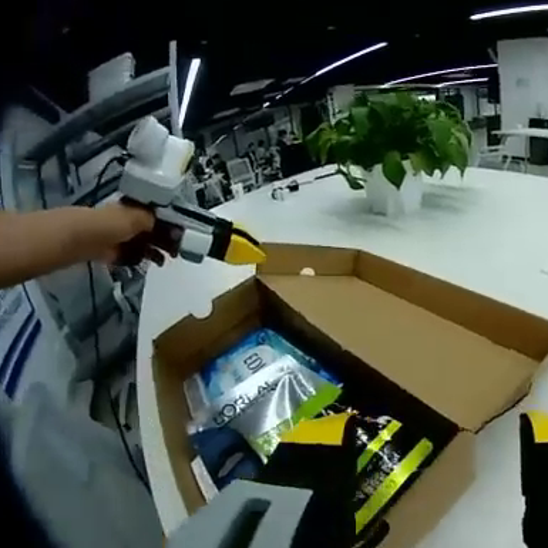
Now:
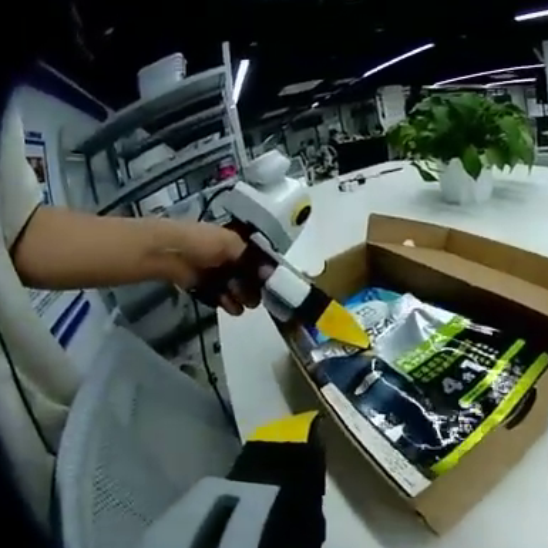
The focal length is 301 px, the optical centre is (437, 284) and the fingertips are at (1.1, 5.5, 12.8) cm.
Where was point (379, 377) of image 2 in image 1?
[240, 460]
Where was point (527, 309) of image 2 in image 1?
[402, 389]
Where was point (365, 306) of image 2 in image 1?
[253, 353]
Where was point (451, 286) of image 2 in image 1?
[329, 343]
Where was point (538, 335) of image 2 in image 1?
[419, 421]
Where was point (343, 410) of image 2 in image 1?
[208, 492]
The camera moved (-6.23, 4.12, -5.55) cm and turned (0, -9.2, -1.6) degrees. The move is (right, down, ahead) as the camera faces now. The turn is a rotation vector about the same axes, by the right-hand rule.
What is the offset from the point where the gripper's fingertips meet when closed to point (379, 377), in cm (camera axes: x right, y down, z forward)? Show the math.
Same point in image 1: (240, 460)
Lens distortion: too large to triangulate
Estimated depth ≈ 20.9 cm
Right of the camera ≈ -4.2 cm
Down from the camera ≈ 6.8 cm
Offset = (right, down, depth) − fingertips = (-4.2, 6.8, 20.9) − (1.1, 5.5, 12.8) = (-5.3, 1.3, 8.1) cm
Is that point where the fingertips would close? no
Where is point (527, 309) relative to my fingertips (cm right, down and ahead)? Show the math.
Same point in image 1: (402, 389)
Lens distortion: small
Corrected for the turn = (402, 389) rotated by (0, 9.2, 1.6) degrees = (448, 388)
Shift in x = 448 − 527 = -79 px
Pixels from centre = 448 − 437 = 11 px
Depth = (focal length × move right − pixels from centre × move ahead) / shift = (301 × (-6.23) − 11 × (-5.55)) / (-79) = (-1875.23 − (-61.05)) / (-79) = -1814.18 / (-79) = 23.0 cm
Right of the camera ≈ 7.1 cm
Down from the camera ≈ 2.0 cm
Offset = (right, down, depth) − fingertips = (7.1, 2.0, 23.0) − (1.1, 5.5, 12.8) = (6.0, -3.5, 10.2) cm
Is that point where the fingertips would close? no
